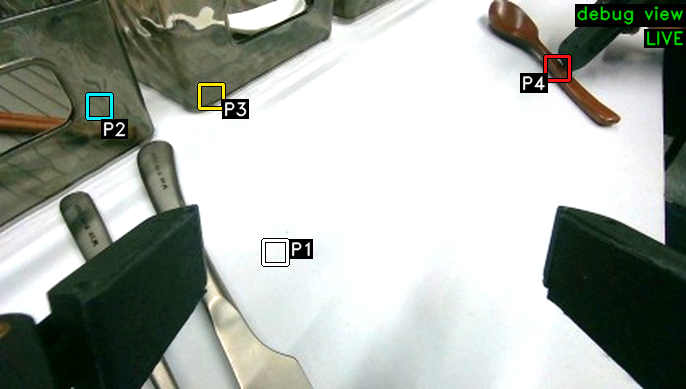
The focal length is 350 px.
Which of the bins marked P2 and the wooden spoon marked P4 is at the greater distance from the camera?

wooden spoon

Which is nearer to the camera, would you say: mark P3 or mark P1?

mark P1

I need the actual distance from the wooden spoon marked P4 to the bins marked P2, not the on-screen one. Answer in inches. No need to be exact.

13

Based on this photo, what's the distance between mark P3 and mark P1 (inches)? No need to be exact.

5

